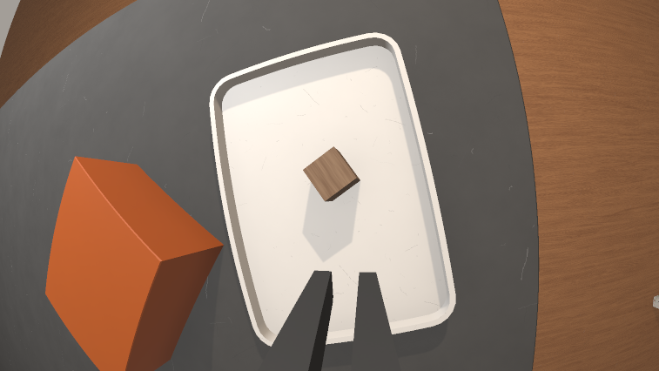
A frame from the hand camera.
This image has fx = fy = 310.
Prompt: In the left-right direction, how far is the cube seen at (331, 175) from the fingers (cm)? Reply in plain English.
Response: It's 1.9 centimeters left.

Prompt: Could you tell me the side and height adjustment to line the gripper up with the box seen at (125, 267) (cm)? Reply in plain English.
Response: Roughly 16.6 centimeters left and 3.1 centimeters down.

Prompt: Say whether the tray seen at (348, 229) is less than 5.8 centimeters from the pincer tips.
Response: No.

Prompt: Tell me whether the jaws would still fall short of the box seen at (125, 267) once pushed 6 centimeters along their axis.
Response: No.

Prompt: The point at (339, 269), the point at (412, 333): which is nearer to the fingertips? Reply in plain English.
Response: Looks like the point at (339, 269).

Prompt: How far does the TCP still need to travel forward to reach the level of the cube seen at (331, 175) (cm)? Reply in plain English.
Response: I'd say 10.5 centimeters.

